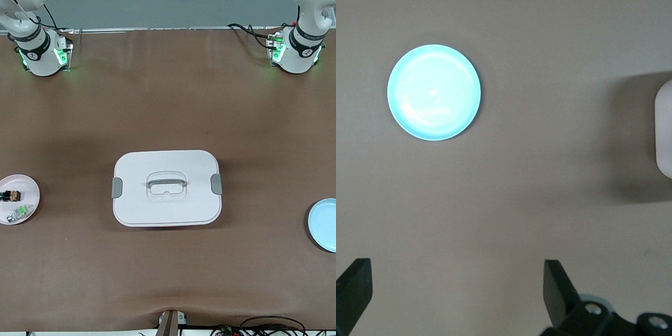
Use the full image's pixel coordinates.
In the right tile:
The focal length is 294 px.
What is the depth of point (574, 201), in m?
0.61
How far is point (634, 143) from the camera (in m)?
0.58
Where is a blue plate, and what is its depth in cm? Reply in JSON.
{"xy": [434, 92], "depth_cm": 58.7}
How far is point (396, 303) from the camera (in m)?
0.66
